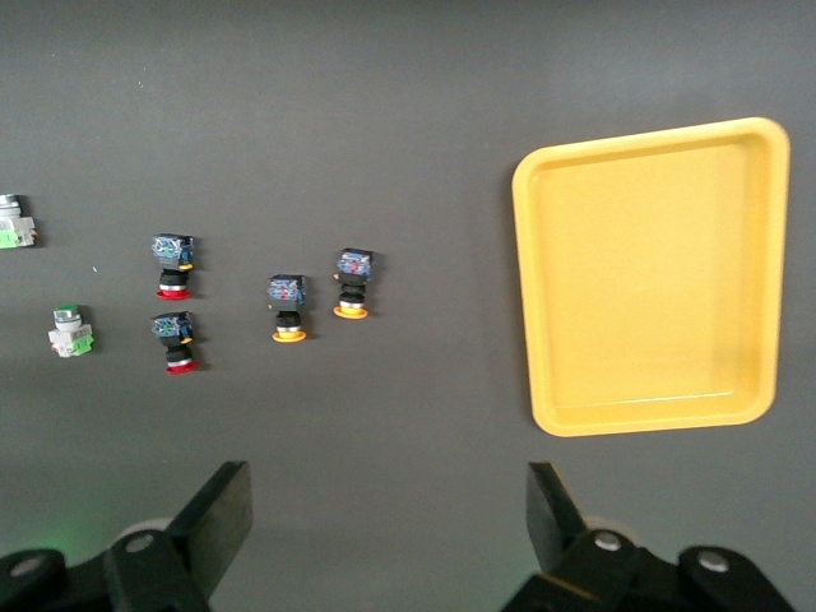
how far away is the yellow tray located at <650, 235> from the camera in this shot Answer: In this image, the depth of the yellow tray located at <650, 235> is roughly 53.4 cm.
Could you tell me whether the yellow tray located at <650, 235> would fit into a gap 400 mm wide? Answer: yes
